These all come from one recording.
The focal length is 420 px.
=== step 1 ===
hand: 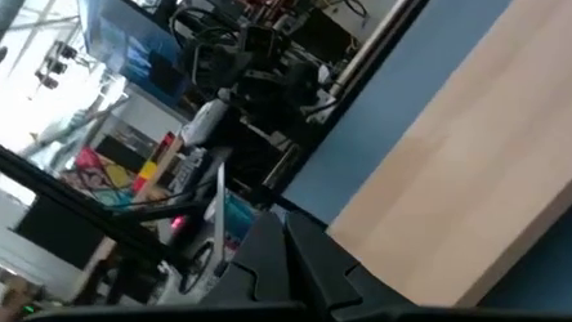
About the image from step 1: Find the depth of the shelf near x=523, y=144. Roughly 11.3 in.
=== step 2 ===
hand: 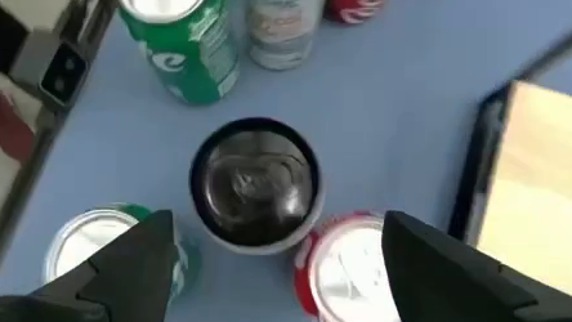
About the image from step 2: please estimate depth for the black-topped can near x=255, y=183 Roughly 6.6 in.
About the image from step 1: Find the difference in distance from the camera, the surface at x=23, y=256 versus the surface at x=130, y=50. Roughly 68.7 in.
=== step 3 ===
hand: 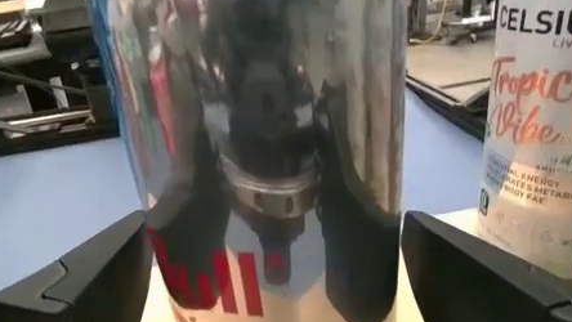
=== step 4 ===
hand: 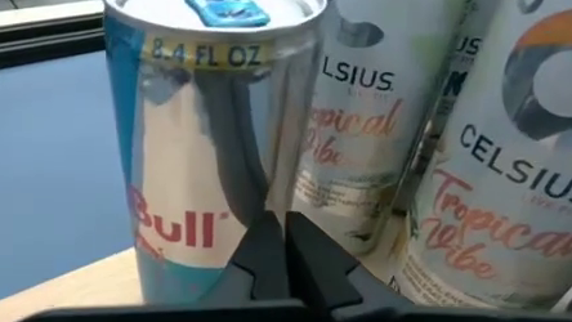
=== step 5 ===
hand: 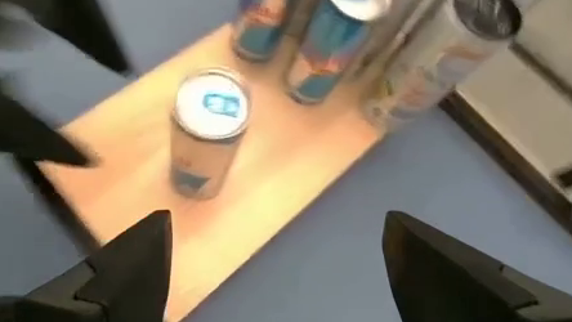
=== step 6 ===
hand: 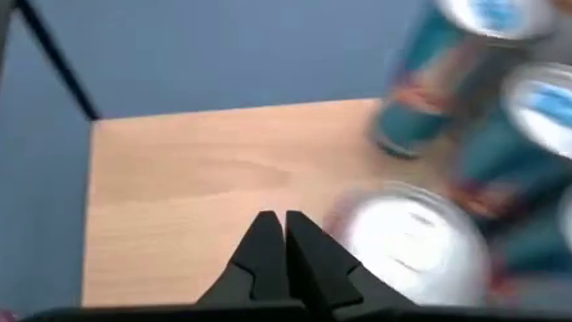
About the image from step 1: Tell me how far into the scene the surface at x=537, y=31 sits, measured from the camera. Roughly 13.8 in.
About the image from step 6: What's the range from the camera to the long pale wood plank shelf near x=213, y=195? Roughly 11.8 in.
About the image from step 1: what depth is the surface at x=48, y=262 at Roughly 122.1 in.
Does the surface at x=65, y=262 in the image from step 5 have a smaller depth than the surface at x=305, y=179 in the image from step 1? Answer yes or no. Yes.
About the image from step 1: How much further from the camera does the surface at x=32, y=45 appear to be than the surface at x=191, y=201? Roughly 111.3 in.
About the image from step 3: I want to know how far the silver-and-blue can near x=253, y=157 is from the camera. Roughly 2.7 in.
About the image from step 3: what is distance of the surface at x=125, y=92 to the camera Roughly 2.8 in.
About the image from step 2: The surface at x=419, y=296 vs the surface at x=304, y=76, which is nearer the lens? The surface at x=419, y=296.
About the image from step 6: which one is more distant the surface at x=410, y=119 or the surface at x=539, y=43 The surface at x=410, y=119.
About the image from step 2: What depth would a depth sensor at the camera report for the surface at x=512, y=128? Roughly 11.7 in.
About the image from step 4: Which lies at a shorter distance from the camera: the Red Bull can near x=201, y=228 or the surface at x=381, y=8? The Red Bull can near x=201, y=228.
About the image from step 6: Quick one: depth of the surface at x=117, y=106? Roughly 15.0 in.
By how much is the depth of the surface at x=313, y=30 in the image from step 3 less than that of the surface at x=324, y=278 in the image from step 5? 13.4 in.
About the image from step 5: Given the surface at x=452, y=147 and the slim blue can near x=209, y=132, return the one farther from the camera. The surface at x=452, y=147.
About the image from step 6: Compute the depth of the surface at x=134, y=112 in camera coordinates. Roughly 14.9 in.
